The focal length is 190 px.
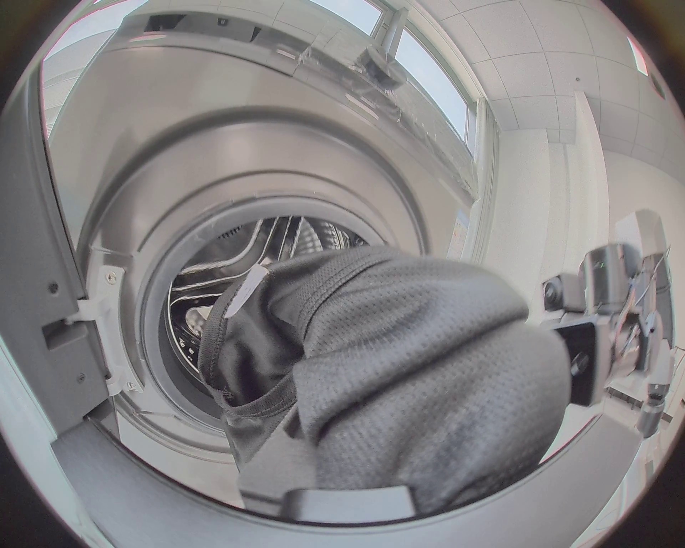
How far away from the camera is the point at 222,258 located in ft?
1.17

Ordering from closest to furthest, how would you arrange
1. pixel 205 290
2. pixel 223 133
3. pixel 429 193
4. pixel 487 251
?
1. pixel 223 133
2. pixel 429 193
3. pixel 205 290
4. pixel 487 251

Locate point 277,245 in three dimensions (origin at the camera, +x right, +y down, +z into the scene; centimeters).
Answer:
(-15.3, -6.6, 42.1)

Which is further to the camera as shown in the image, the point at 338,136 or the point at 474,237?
the point at 474,237

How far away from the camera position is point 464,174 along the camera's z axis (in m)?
0.25

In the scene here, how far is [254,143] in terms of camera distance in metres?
0.12

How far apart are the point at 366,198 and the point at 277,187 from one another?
0.10 meters

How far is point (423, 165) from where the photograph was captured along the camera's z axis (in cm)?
20.5

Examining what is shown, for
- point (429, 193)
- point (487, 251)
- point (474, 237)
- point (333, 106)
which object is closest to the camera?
point (333, 106)

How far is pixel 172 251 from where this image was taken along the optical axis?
10.6 centimetres

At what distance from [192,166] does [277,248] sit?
32.6 centimetres

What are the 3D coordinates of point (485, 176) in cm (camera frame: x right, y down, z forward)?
(155.6, -105.1, 153.8)

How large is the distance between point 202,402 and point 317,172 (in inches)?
11.47

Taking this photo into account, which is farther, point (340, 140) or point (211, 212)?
point (340, 140)

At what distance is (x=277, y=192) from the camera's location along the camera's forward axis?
138 millimetres

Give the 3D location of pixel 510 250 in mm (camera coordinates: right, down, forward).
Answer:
(1971, -268, 1690)

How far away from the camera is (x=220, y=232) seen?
12.2cm

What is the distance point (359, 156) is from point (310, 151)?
2.01 inches

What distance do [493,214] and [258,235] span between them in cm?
261.9

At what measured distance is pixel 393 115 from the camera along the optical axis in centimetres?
15.9

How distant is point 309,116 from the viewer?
0.13 m

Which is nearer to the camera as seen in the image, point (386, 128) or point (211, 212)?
point (211, 212)
